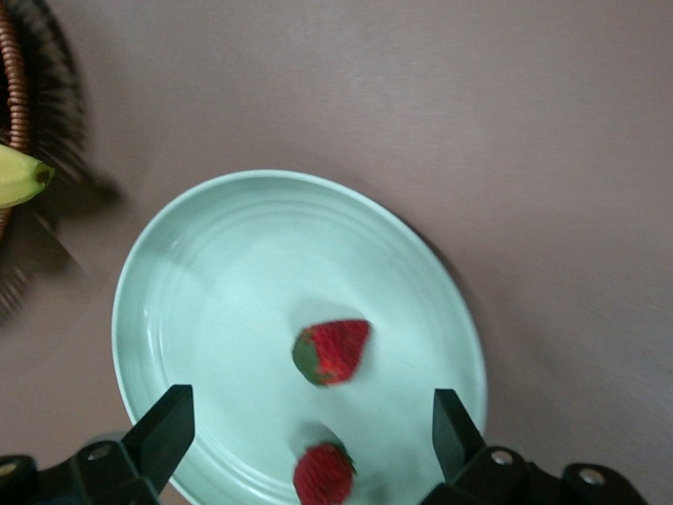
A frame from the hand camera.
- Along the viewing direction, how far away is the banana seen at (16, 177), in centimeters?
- Roughly 19.3cm.
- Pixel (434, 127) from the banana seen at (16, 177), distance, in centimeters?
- My estimate is 19.9cm.
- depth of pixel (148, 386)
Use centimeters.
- It's roughly 23.6cm from the lens.
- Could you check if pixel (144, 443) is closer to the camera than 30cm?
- Yes
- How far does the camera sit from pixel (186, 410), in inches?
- About 5.7in.
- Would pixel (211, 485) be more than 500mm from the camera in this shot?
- No
